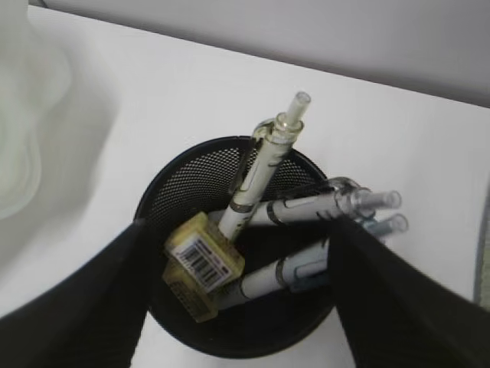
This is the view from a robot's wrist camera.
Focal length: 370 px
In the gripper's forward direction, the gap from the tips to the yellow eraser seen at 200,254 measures 0.04 m.
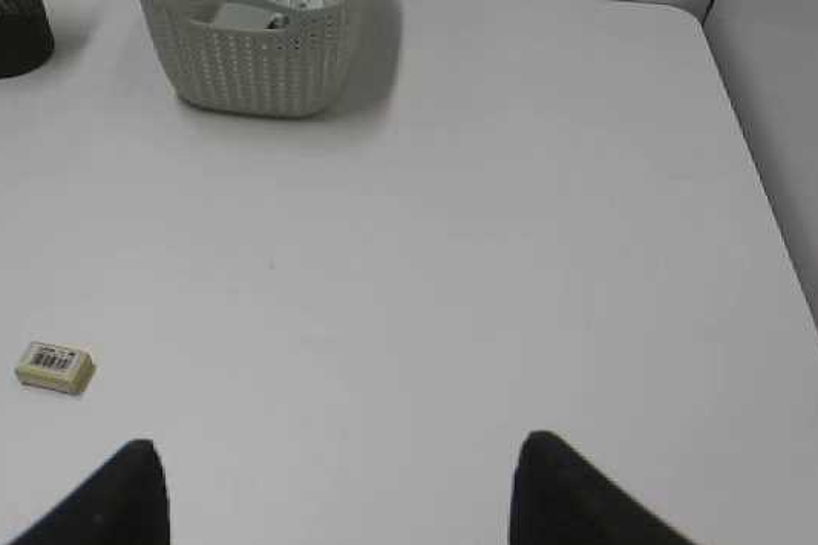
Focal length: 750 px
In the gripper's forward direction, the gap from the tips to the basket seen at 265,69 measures 0.43 m.
